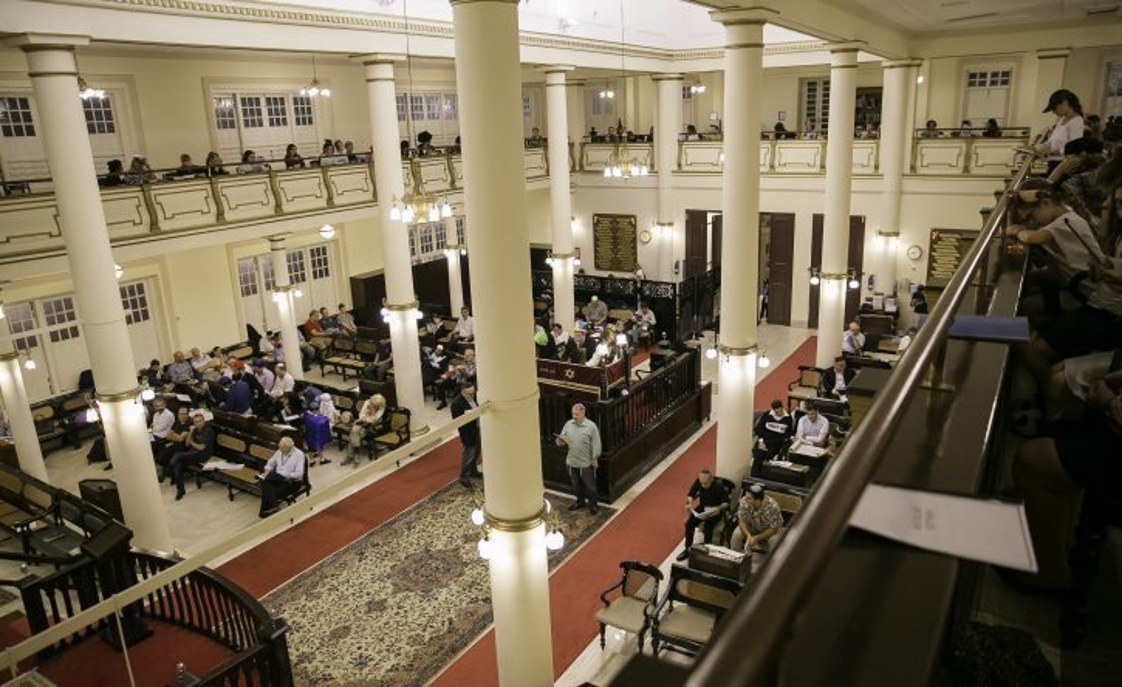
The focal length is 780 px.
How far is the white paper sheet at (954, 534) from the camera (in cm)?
114.9
